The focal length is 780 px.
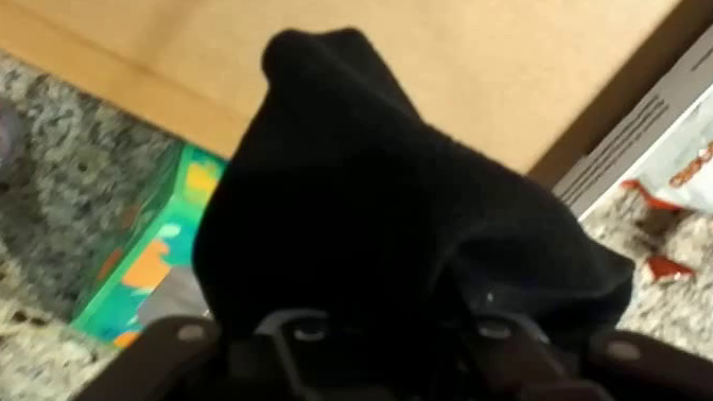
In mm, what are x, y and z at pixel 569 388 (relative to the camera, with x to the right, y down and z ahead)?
(28, 25, 108)

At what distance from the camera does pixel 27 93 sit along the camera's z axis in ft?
1.482

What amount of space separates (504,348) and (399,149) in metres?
0.039

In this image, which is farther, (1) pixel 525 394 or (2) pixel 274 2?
(2) pixel 274 2

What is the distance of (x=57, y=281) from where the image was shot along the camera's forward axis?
18.59 inches

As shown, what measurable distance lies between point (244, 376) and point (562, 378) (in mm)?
45

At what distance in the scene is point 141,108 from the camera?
1.413ft

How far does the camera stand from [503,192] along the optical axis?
0.144 meters

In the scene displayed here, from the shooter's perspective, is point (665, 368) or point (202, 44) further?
point (202, 44)

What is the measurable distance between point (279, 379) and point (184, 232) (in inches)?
11.87

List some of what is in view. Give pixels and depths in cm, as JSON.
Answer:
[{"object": "socks", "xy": [350, 194], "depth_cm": 14.6}]

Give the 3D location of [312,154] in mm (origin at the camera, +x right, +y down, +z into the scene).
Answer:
(-9, -9, 148)

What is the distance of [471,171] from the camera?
5.62 inches

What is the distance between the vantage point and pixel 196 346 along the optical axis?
11.7 cm

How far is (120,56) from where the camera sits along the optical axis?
1.449 ft

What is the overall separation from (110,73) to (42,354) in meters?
0.166

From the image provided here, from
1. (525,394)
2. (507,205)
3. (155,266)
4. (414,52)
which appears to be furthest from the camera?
(414,52)

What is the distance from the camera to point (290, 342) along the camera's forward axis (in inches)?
4.93
